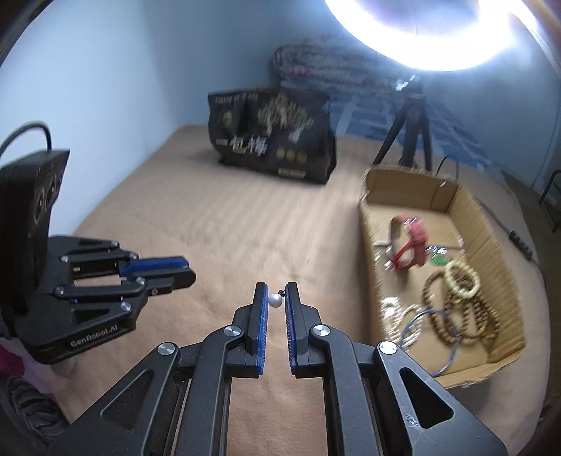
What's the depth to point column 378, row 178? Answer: 0.262 metres.
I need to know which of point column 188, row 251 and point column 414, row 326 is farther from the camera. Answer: Point column 188, row 251.
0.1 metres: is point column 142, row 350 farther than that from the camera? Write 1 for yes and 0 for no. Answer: 1
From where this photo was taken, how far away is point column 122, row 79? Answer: 0.327 metres.
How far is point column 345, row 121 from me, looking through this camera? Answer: 0.550 metres.
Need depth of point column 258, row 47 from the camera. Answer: 0.727 metres.
